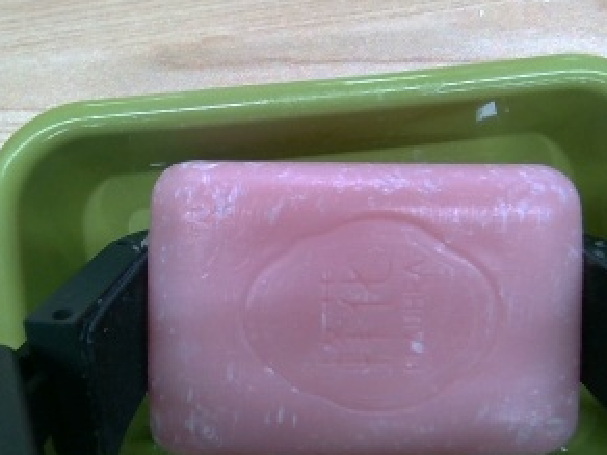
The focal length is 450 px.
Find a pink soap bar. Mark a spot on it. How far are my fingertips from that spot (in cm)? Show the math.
Where the fingertips would meet: pixel (350, 253), depth ≈ 11.2 cm
Pink soap bar: pixel (366, 285), depth ≈ 7.0 cm
Forward = object depth - fingertip depth = 7.0 - 11.2 = -4.2 cm
Right of the fingertips ≈ -0.1 cm
Down from the fingertips ≈ 0.4 cm
Distance = √(forward² + right² + down²) = √((-4.2)² + (-0.1)² + 0.4²) = 4.2 cm
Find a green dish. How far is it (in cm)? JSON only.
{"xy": [568, 113], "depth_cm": 9.0}
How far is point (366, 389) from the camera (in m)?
0.071
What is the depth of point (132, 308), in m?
0.073
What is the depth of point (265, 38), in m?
0.119
